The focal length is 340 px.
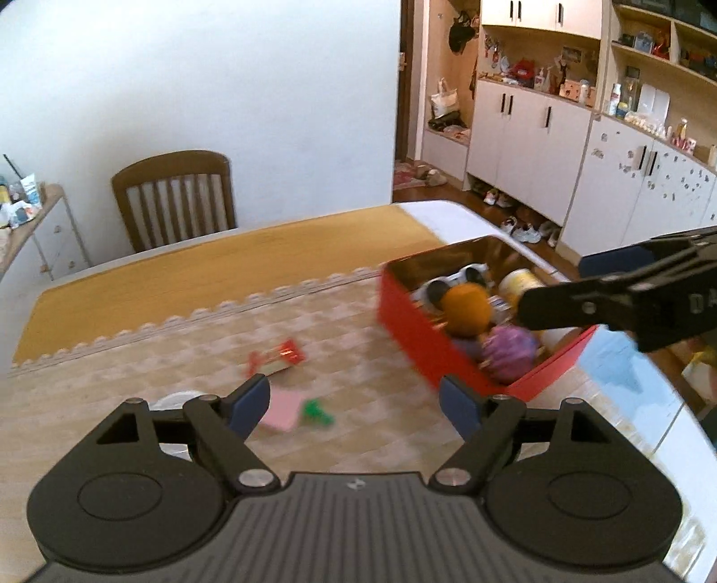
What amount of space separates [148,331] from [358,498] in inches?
14.92

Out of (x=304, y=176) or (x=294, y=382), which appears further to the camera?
(x=304, y=176)

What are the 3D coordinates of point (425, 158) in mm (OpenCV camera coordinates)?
(662, -1325, 2908)

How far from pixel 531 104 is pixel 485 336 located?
213.0cm

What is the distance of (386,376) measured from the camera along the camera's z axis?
308 millimetres

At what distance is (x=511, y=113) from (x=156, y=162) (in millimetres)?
2128

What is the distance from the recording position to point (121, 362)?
30.2cm

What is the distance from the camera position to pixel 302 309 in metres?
0.38

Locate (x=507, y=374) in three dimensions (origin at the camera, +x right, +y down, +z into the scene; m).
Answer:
(0.133, 0.065, 0.266)

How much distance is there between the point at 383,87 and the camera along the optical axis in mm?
1084

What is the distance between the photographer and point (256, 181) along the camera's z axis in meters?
1.12

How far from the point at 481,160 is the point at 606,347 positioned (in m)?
2.35

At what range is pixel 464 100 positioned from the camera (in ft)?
8.15

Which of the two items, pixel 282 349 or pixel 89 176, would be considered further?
pixel 89 176

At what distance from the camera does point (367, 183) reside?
1.32 m

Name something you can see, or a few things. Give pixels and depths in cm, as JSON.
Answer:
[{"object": "red wrapper", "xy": [278, 357], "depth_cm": 29.8}, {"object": "pink note", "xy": [280, 415], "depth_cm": 26.4}, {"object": "red tin box", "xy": [406, 334], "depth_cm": 31.6}]

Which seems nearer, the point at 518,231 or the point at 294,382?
the point at 294,382

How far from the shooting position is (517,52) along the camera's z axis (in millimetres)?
1813
